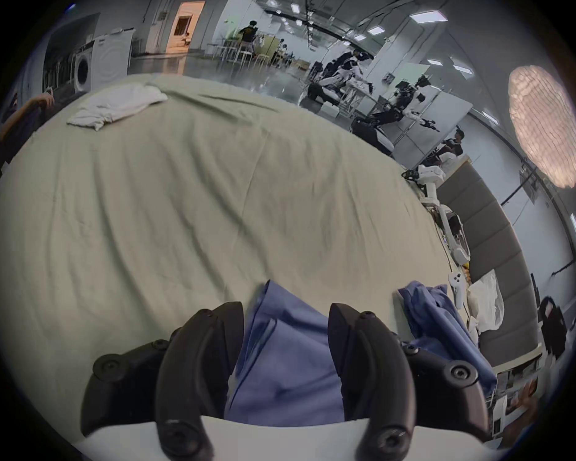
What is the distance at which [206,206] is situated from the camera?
0.196 metres

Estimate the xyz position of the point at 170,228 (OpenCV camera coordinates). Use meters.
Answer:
(-0.128, -0.002, 0.162)

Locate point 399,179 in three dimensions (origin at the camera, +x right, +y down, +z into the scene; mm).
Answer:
(477, -221, 631)

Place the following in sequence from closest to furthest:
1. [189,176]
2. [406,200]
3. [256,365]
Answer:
[256,365] < [189,176] < [406,200]

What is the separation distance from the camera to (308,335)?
0.163 metres

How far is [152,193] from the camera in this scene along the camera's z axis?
172 mm

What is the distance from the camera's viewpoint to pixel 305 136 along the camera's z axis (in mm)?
429

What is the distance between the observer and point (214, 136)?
0.910ft

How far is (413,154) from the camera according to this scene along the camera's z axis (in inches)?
86.96

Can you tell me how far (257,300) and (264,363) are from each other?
0.207 feet

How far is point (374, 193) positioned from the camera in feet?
1.357

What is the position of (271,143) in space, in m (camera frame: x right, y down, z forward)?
(-0.034, -0.181, 0.336)

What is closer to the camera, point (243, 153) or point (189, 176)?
point (189, 176)

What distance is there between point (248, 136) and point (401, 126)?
3.732 metres

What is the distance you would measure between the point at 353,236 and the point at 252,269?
0.180 metres

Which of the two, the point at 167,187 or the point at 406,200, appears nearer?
the point at 167,187

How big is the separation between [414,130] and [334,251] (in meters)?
3.463

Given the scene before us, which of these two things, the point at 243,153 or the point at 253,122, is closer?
the point at 243,153

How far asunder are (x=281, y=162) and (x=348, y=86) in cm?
381.2

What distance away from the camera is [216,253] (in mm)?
172

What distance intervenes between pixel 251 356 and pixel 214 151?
290 mm

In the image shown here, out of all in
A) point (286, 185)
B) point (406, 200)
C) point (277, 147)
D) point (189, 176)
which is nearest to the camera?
point (189, 176)

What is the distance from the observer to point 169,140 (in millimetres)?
229
